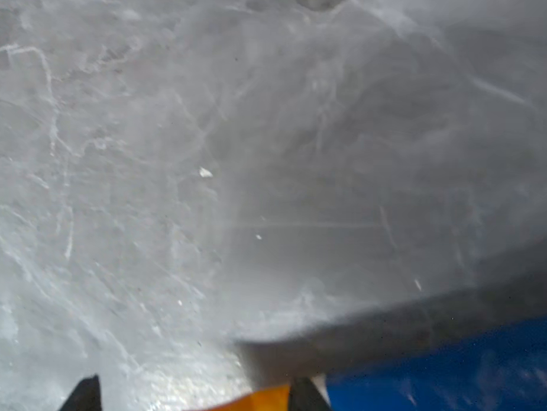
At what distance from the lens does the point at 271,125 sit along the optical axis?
0.185m

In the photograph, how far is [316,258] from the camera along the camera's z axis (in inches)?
7.20

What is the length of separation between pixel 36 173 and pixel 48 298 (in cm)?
6.8

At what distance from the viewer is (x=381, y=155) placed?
177mm

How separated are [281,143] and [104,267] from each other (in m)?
0.111

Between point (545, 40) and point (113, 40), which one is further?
point (113, 40)

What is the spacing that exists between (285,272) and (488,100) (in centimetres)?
10.2

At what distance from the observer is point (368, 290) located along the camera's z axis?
0.590 ft

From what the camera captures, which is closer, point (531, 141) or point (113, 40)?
point (531, 141)

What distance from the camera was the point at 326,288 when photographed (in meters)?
0.182

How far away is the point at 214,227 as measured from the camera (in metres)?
0.191

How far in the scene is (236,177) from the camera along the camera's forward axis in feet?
0.617

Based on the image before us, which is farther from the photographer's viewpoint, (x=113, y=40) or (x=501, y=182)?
(x=113, y=40)

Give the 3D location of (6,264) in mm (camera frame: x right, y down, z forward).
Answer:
(-159, 34, 214)

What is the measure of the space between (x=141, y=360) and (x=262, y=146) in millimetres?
118

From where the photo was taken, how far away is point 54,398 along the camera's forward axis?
209mm

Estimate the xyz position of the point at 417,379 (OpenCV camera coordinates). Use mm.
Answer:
(44, 52, 148)

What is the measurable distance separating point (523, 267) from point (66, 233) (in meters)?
0.207

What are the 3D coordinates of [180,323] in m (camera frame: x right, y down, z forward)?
(-0.046, 0.054, 0.195)

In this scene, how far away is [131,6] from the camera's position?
19.6 cm

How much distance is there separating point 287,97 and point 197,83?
0.045 metres
